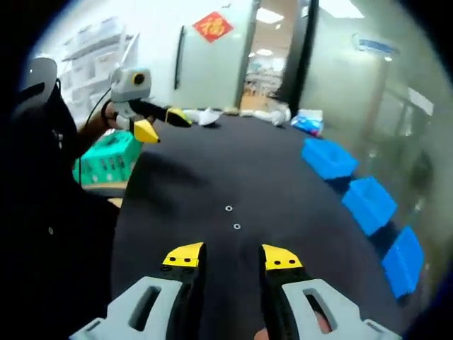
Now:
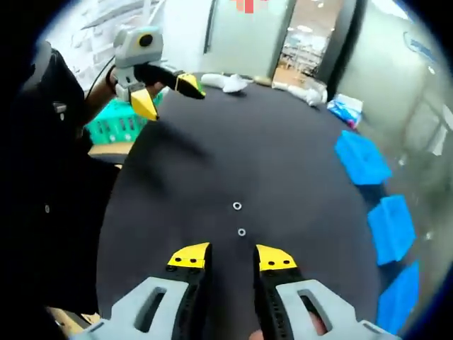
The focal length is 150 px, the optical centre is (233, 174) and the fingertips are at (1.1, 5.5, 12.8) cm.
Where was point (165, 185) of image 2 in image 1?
[166, 199]
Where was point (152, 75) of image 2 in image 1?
[145, 109]
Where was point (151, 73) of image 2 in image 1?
[143, 107]
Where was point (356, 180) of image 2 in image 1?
[325, 176]
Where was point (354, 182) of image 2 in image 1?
[323, 178]
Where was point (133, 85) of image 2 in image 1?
[133, 116]
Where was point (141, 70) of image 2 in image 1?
[135, 105]
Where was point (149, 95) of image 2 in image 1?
[149, 124]
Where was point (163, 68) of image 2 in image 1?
[152, 104]
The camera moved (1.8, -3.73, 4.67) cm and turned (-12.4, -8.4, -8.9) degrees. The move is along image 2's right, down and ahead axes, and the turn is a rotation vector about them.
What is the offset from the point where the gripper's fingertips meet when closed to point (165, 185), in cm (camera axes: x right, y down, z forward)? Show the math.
Match in image 1: (166, 199)
Lens distortion: small
Corrected for the turn = (166, 199) rotated by (12.4, 8.4, 8.9) degrees = (191, 158)
Parallax in y = 158 − 185 = -27 px
Pixels from centre = 158 − 174 = -16 px
Depth = (focal length × move down − pixels from centre × move ahead) ÷ parallax = (150 × (-3.73) − (-16) × 4.67) ÷ (-27) = (-559.5 − (-74.72)) ÷ (-27) = -484.78 ÷ (-27) = 18.0 cm
Right of the camera ≈ -8.9 cm
Down from the camera ≈ 1.4 cm
From the fingertips = (right, down, depth) − fingertips = (-8.9, 1.4, 18.0) − (1.1, 5.5, 12.8) = (-10.0, -4.1, 5.2) cm
Would the fingertips close on that exact spot? no
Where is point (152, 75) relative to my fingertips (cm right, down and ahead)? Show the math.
Match in image 1: (145, 109)
Lens distortion: too large to triangulate
Depth ≈ 16.9 cm
Right of the camera ≈ -12.6 cm
Down from the camera ≈ -15.3 cm
From the fingertips = (right, down, depth) − fingertips = (-12.6, -15.3, 16.9) − (1.1, 5.5, 12.8) = (-13.7, -20.8, 4.1) cm
Would the fingertips close on that exact spot? no
